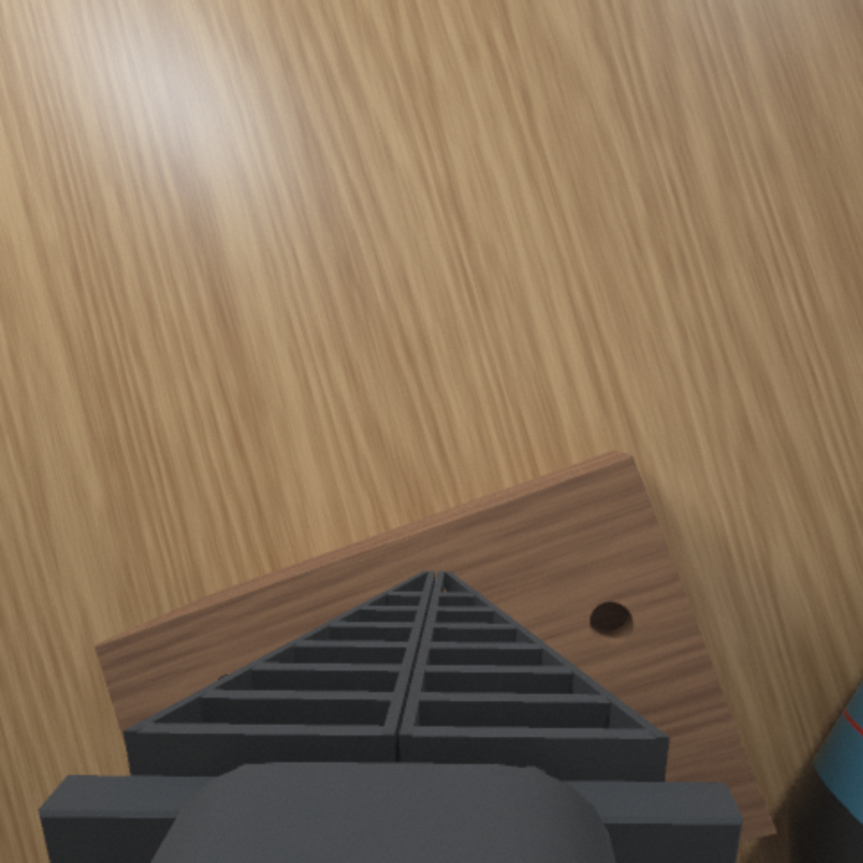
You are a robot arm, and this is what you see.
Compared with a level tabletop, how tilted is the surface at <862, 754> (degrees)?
79
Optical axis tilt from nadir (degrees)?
14
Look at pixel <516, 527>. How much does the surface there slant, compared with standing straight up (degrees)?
90
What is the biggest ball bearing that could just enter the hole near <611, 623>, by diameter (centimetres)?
1.2
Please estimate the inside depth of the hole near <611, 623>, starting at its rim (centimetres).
1.2
